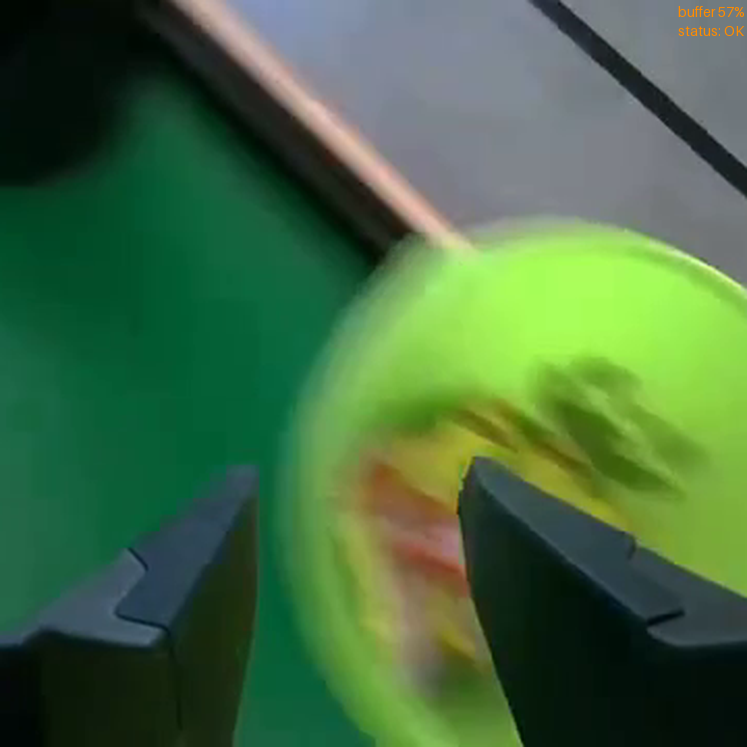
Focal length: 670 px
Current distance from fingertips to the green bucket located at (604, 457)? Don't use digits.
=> seven inches
